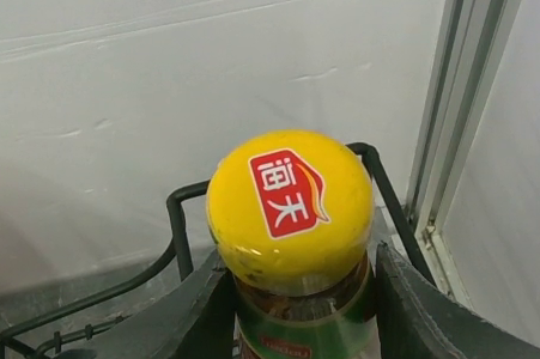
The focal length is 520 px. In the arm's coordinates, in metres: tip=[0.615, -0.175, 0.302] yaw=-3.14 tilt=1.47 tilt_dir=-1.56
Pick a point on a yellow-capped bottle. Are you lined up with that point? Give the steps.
Yellow-capped bottle: at (287, 202)
Going straight down, the gripper lands at: (307, 257)
Gap right in the image ≈ -0.001 m
Gap up in the image ≈ -0.014 m (measured in the arm's xy plane; from this camera angle, the point appears above the landing spot)
Image right, in the arm's axes = (cos(yaw), sin(yaw)) = (cos(-3.14), sin(-3.14)) = (-1.000, -0.002)
Image up, in the arm's axes = (-sin(yaw), cos(yaw)) = (0.002, -1.000)
Move = gap right × image right + gap up × image up = -0.001 × (-1.000, -0.002) + (-0.014) × (0.002, -1.000) = (0.001, 0.014) m
Goal = tip + move = (0.615, -0.175) + (0.001, 0.014) = (0.616, -0.161) m
Length of the move = √(0.001² + 0.014²) = 0.014 m
Lined up (within 0.02 m)? 0.014 < 0.02, so yes
